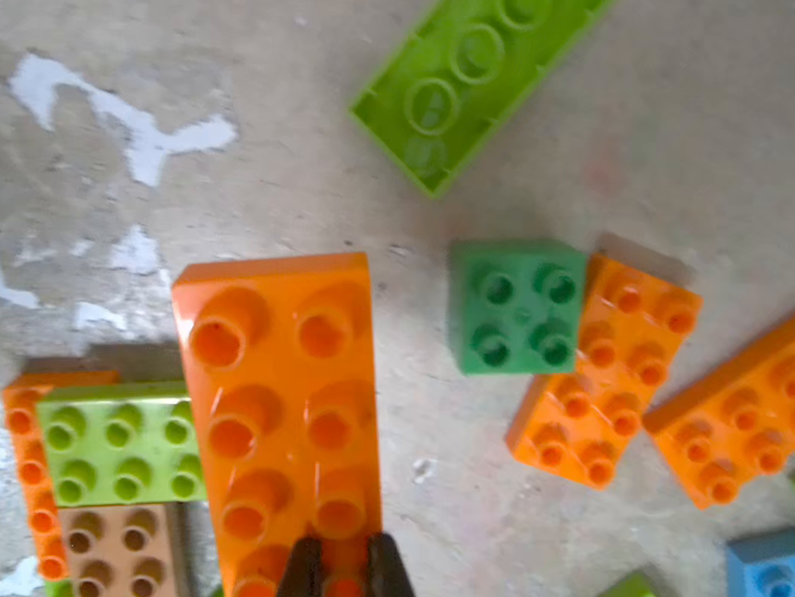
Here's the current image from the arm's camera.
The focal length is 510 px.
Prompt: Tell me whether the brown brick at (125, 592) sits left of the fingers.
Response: Yep.

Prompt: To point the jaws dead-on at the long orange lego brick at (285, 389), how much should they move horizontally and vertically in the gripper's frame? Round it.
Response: Left: 1 cm, up: 3 cm.

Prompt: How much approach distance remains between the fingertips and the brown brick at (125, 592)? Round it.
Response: 4 cm.

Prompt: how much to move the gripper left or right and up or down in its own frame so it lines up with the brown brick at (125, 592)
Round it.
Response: Left: 7 cm, down: 6 cm.

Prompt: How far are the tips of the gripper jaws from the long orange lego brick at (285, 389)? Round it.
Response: 4 cm.

